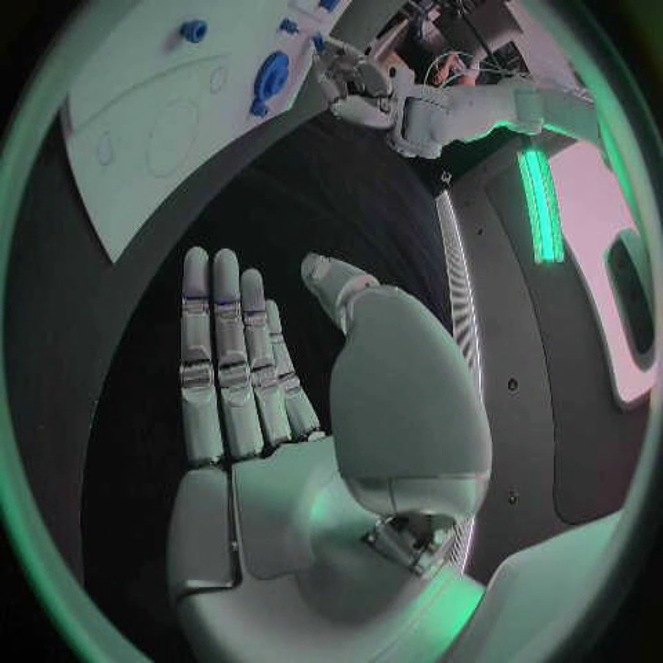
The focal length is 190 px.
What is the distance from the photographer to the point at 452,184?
210.0 cm

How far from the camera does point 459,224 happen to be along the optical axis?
1900 millimetres

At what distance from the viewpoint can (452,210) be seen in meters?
2.051

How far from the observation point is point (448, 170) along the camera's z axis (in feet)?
6.479

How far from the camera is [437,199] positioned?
7.616ft

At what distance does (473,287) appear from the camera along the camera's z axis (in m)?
1.577

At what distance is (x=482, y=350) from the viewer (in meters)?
1.335

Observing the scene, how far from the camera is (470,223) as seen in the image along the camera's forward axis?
1744mm
